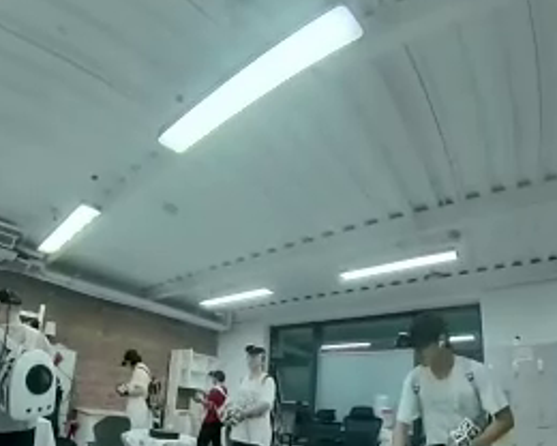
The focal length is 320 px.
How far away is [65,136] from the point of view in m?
2.16

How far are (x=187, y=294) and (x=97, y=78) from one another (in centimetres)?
361.5

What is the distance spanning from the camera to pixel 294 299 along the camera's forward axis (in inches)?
209.51

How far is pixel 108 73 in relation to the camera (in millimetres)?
1825

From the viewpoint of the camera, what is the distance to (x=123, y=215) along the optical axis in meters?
3.15

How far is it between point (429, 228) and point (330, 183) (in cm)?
104.6

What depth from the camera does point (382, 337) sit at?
4763 millimetres

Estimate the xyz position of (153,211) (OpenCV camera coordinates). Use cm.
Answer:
(-122.4, -16.1, 313.7)

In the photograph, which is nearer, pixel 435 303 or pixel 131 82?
pixel 131 82

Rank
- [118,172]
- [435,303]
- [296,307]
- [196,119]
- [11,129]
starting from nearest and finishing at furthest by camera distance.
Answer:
[196,119] < [11,129] < [118,172] < [435,303] < [296,307]

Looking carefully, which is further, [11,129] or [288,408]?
[288,408]

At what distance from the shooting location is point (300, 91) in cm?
211.5

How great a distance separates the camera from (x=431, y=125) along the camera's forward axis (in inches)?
92.01

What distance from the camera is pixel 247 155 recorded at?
258.4cm

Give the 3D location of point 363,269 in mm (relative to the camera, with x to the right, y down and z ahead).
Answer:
(908, 460, 3577)

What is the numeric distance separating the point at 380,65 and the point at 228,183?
1.47 m

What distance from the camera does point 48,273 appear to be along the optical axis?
3.54 metres

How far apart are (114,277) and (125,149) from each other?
116.79 inches

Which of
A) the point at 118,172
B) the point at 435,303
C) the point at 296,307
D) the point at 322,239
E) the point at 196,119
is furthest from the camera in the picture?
the point at 296,307

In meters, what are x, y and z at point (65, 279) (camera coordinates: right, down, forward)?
(-2.860, 0.638, 3.726)

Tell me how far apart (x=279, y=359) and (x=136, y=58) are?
4661mm

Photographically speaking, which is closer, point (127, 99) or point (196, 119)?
point (196, 119)

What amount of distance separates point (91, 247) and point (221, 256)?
67.37 inches
